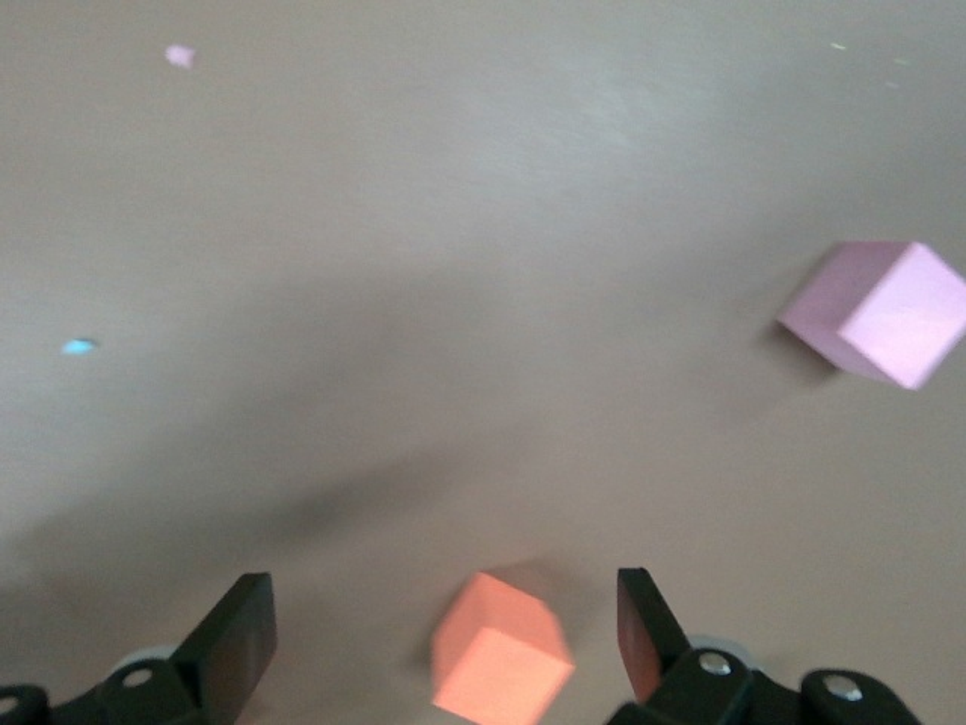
Distance from the claw tips to the block @ 501,657 is estimated at 21 centimetres.
